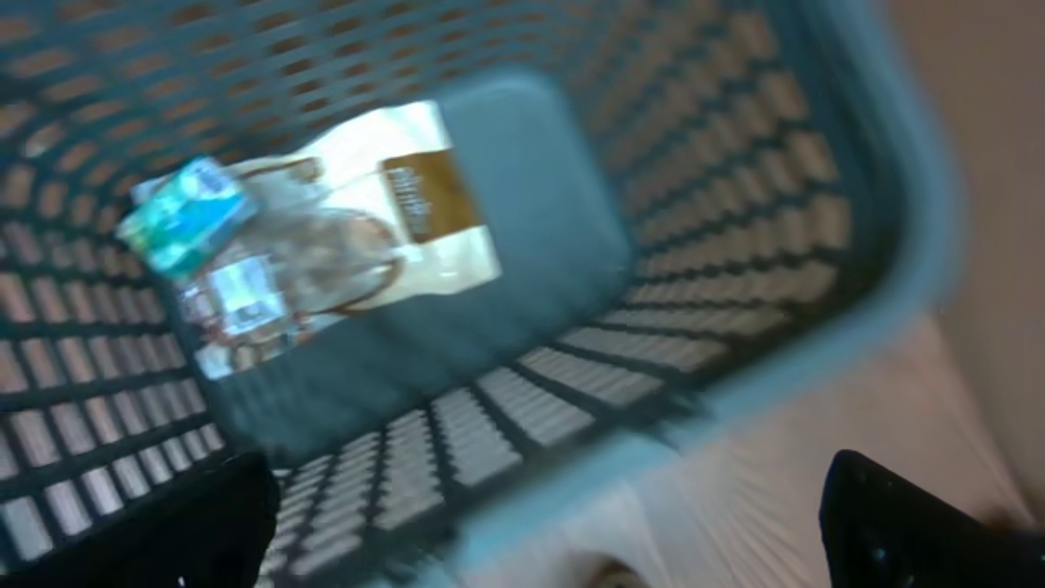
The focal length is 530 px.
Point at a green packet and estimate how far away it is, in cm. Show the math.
Pixel: (180, 229)
Endpoints: (145, 259), (225, 173)
Apparent size = √((225 - 145)² + (259 - 173)²) = 117 px
Physical size ≈ 7.8 cm
Distance from the camera = focal length × physical size / apparent size = 530 × 7.8 / 117 = 35.3 cm
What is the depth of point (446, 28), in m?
0.366
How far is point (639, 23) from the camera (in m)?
0.345
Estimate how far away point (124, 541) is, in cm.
6.3
